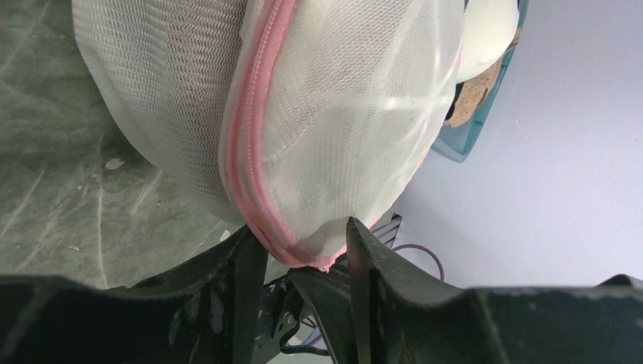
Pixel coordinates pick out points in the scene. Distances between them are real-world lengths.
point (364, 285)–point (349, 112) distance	2.5 inches.
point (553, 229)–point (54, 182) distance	25.0 inches.
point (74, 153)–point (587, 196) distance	25.0 inches.
